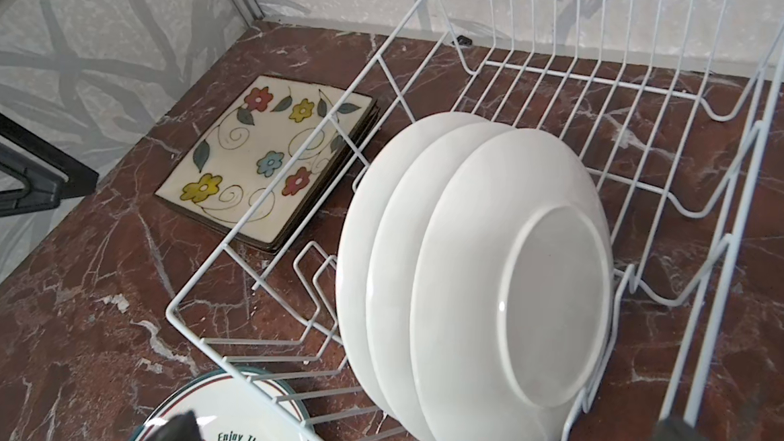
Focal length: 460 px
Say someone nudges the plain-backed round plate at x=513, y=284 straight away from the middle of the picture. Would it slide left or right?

right

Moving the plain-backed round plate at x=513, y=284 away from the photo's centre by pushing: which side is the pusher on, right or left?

left

